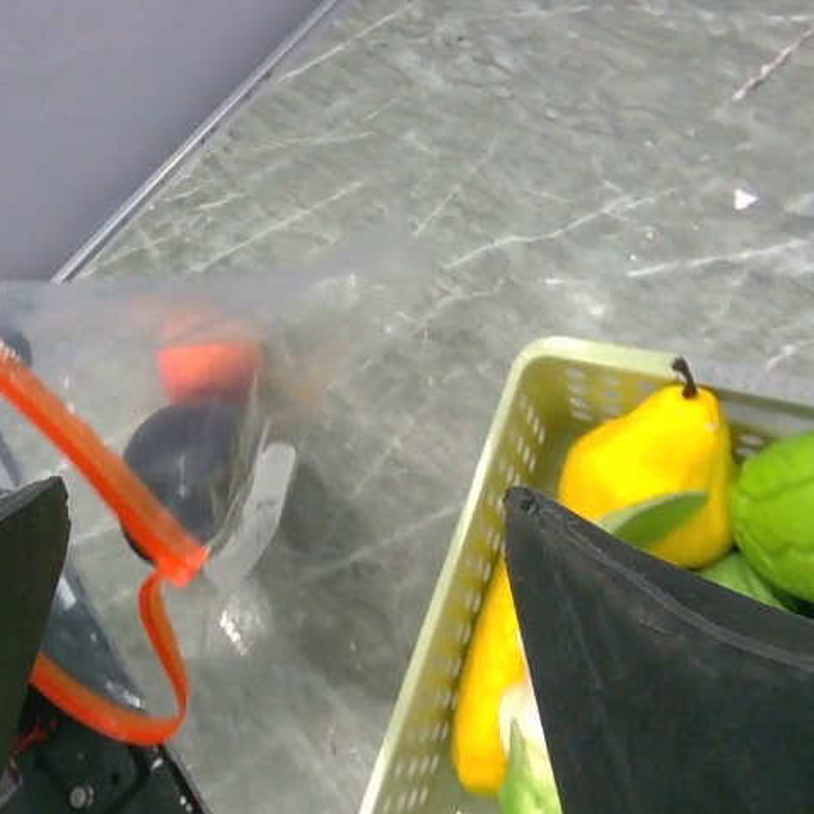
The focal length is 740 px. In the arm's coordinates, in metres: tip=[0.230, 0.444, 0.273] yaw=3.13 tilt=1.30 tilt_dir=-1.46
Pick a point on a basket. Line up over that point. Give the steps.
Basket: pixel (579, 383)
Spot straight below the gripper: (495, 620)
Gap right in the image ≈ 0.051 m
Gap up in the image ≈ 0.097 m
Image right, in the arm's axes = (cos(yaw), sin(yaw)) = (cos(3.13), sin(3.13)) = (-1.000, 0.012)
Image up, in the arm's axes = (-sin(yaw), cos(yaw)) = (-0.012, -1.000)
Move = gap right × image right + gap up × image up = 0.051 × (-1.000, 0.012) + 0.097 × (-0.012, -1.000) = (-0.052, -0.096) m
Target = tip + move = (0.230, 0.444) + (-0.052, -0.096) = (0.178, 0.348) m
Distance to move = √((-0.052)² + (-0.096)²) = 0.109 m
Lined up already (within 0.02 m)? 0.109 ≥ 0.02, so no
